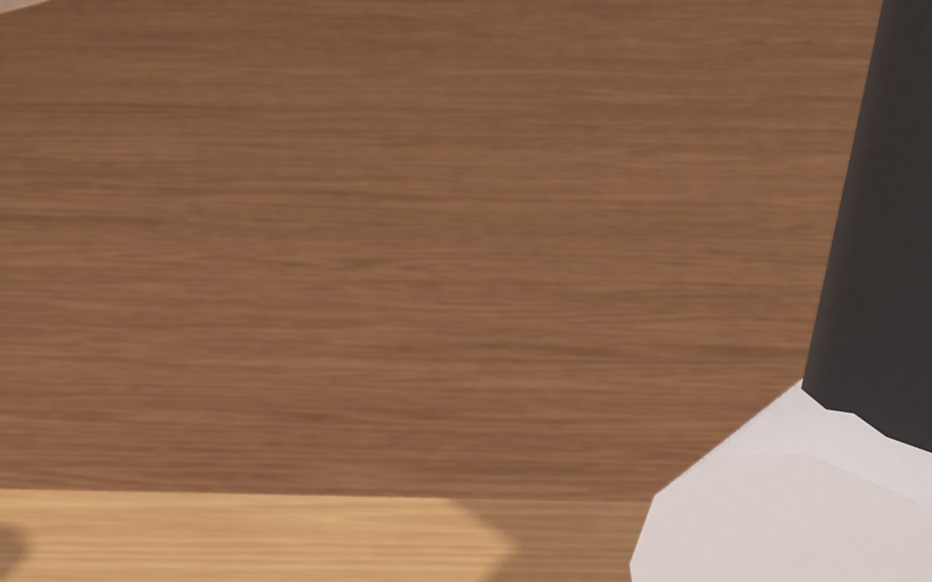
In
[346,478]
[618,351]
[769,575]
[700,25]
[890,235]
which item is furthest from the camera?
[700,25]

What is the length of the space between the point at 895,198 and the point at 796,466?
0.143 ft

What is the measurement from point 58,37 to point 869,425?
2.990 m

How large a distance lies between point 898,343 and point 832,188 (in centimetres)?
222.6

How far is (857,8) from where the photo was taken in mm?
3212

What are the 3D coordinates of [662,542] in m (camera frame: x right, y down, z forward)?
(0.034, 0.043, 0.251)

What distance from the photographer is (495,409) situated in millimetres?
1801

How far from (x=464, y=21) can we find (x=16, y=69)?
921 mm

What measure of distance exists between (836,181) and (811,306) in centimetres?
44.0

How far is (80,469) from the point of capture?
1689 millimetres

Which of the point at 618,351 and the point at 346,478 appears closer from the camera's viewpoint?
the point at 346,478

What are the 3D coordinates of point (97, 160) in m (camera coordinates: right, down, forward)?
(-0.617, -0.219, 2.472)

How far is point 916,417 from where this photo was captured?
0.223m

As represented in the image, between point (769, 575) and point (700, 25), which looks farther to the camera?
point (700, 25)

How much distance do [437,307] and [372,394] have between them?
237 millimetres

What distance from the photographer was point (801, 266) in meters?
2.137

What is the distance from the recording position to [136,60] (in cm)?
290.6

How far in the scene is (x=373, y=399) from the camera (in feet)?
5.974

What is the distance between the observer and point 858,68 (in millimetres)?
2875

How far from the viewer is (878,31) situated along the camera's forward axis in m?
0.219

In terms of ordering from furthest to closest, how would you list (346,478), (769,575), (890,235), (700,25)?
(700,25)
(346,478)
(769,575)
(890,235)

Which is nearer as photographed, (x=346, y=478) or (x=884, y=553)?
(x=884, y=553)

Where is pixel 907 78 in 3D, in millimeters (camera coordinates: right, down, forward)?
(62, -30, 208)
